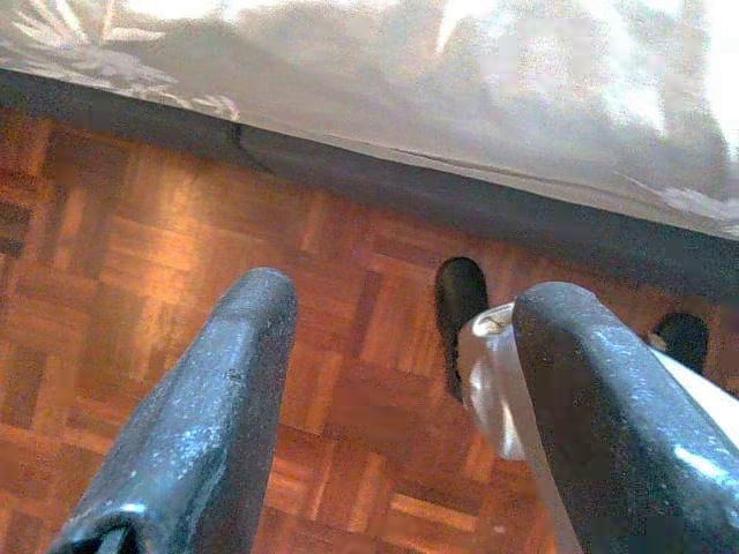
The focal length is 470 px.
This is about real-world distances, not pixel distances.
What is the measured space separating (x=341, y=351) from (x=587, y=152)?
1.610 ft

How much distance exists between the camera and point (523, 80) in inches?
9.48

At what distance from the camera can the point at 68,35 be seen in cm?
28.9

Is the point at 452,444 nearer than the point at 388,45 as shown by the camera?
No

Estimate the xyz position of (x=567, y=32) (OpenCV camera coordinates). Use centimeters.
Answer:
(9.6, -11.9, 22.0)

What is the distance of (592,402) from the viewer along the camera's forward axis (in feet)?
0.23

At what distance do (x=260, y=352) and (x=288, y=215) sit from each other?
2.088 feet

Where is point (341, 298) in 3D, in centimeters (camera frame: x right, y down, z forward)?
(-4.2, 2.8, 69.2)

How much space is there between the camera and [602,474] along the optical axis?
2.63 inches

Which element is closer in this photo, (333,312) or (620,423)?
(620,423)

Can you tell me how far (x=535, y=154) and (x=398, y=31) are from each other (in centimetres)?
11.5

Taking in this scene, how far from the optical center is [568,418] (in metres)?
0.08

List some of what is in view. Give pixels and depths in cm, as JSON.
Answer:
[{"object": "parquet floor", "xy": [140, 255], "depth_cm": 71.3}]

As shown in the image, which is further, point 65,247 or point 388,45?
point 65,247

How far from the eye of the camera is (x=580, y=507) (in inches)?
2.92

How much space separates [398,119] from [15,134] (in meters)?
0.72

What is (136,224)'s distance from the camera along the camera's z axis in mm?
710

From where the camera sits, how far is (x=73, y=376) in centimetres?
73.5
